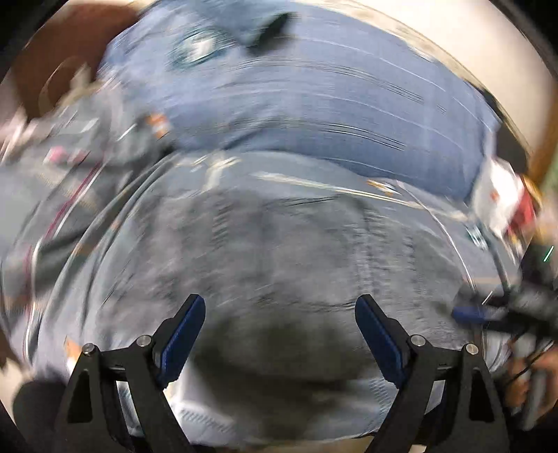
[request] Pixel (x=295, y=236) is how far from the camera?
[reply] Roughly 28 cm from the viewpoint.
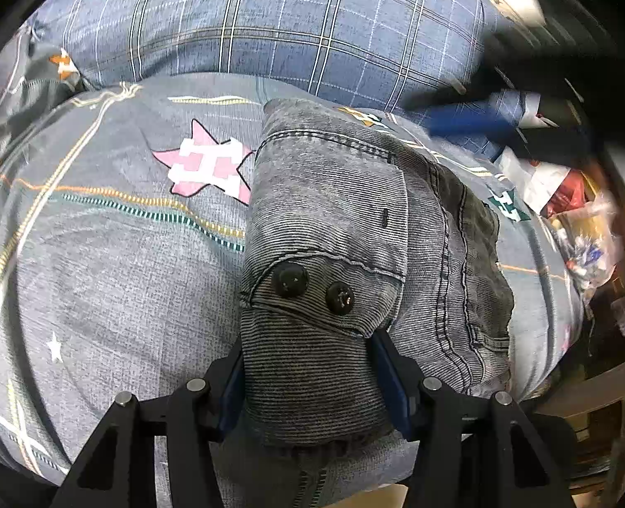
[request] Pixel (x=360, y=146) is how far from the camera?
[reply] Roughly 15 cm from the viewpoint.
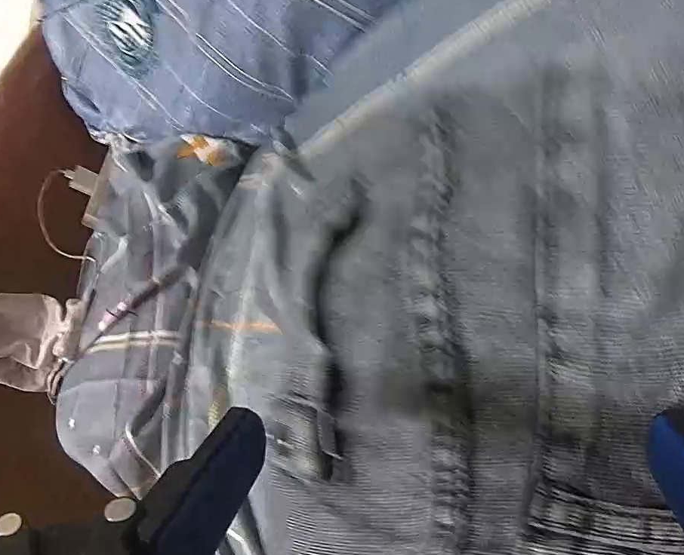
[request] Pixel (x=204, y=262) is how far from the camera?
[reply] Roughly 56 cm from the viewpoint.
